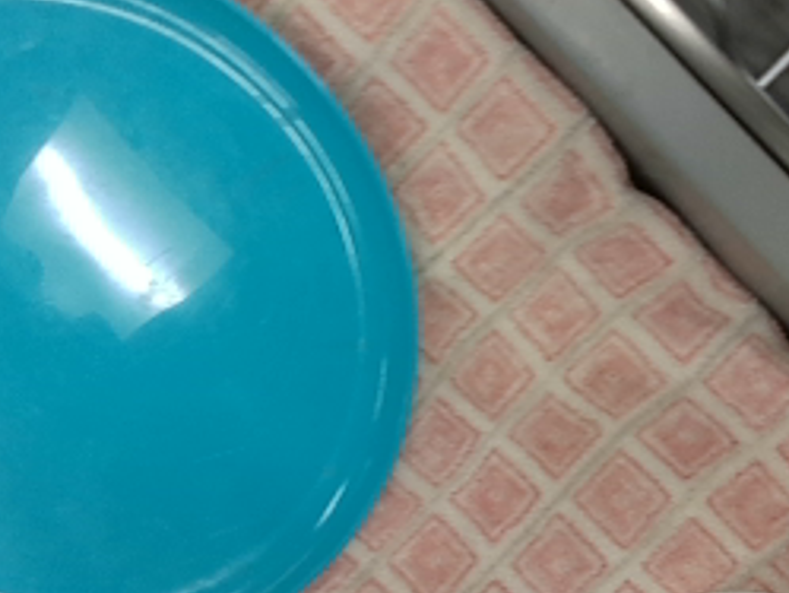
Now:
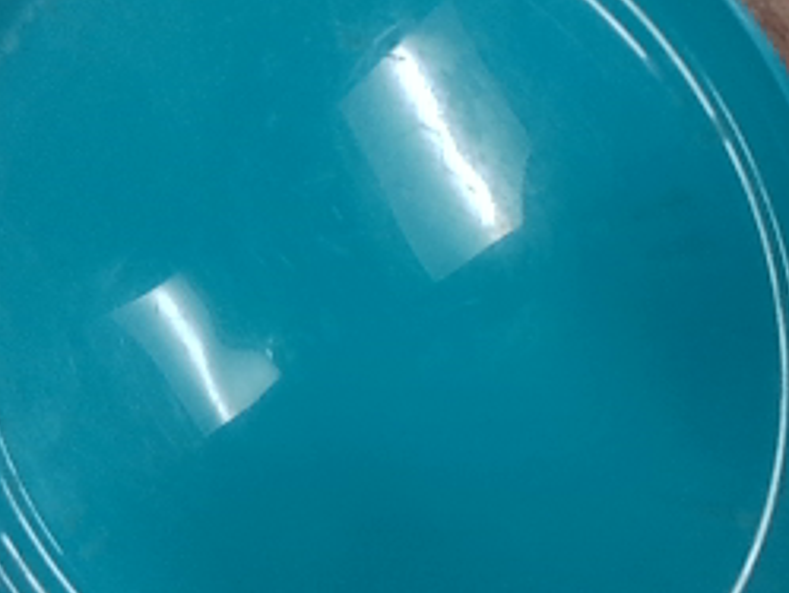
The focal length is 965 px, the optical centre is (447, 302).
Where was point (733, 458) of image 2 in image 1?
[345, 308]
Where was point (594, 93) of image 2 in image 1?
[212, 104]
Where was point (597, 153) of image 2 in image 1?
[223, 140]
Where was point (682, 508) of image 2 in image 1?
[324, 349]
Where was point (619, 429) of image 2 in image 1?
[276, 310]
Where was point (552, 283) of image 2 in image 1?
[214, 228]
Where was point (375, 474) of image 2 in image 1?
[119, 389]
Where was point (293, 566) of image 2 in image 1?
[70, 477]
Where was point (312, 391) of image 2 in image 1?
[60, 343]
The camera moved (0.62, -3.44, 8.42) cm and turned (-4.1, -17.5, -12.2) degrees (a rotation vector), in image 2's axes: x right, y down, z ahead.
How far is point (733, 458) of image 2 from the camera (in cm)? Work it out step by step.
In image 1: (345, 308)
Lens distortion: small
Corrected for the turn = (345, 308) rotated by (4.1, 17.5, 12.2) degrees = (649, 248)
Shift in y = 248 − 458 = -210 px
Pixels from centre = 248 − 302 = -54 px
Depth = (focal length × move down − pixels from centre × move ahead) / shift = (965 × (-3.44) − (-54) × 8.42) / (-210) = (-3319.6 − (-454.68)) / (-210) = -2864.92 / (-210) = 13.6 cm
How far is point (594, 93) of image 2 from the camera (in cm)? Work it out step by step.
In image 1: (212, 104)
Lens distortion: small
Corrected for the turn = (212, 104) rotated by (4.1, 17.5, 12.2) degrees = (562, 21)
Shift in y = 21 − 93 = -72 px
Pixels from centre = 21 − 302 = -281 px
Depth = (focal length × move down − pixels from centre × move ahead) / shift = (965 × (-3.44) − (-281) × 8.42) / (-72) = (-3319.6 − (-2366.02)) / (-72) = -953.58 / (-72) = 13.2 cm
